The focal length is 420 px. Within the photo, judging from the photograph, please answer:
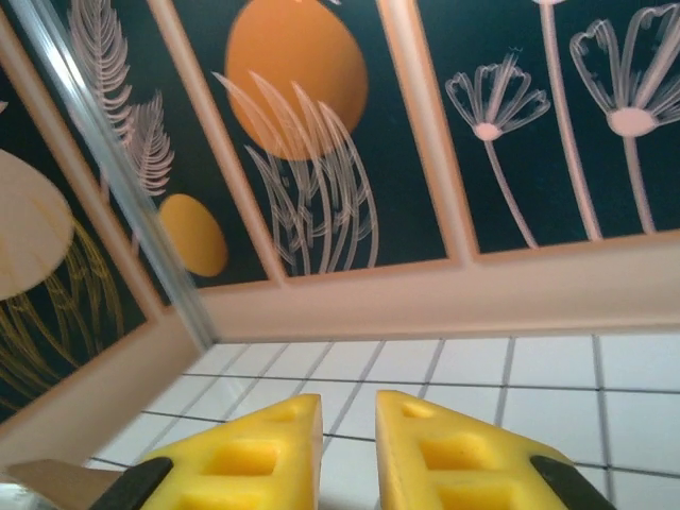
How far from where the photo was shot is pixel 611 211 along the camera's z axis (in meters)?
0.495

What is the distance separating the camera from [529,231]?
546mm

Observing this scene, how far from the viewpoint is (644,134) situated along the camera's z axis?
448mm

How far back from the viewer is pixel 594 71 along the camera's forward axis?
0.442 m

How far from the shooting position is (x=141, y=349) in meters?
0.825

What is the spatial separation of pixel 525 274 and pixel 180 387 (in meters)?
0.627

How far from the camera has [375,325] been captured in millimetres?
732

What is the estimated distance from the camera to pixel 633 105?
1.447 ft

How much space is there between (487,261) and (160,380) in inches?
26.16

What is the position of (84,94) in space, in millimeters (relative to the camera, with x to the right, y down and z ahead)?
(-473, -306, 770)

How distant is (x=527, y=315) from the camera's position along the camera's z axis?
1.960 ft

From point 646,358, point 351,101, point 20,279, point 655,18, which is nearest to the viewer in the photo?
point 655,18

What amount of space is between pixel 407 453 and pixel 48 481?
0.389 metres

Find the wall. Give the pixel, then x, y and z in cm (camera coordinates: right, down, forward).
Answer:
(318, 159), at (-3.2, -15.1, 63.7)

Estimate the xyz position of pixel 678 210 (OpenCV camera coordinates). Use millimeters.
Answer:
(380, -54, 466)

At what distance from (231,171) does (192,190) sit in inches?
4.28

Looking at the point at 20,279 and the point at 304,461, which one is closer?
the point at 304,461

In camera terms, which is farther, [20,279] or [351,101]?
[20,279]
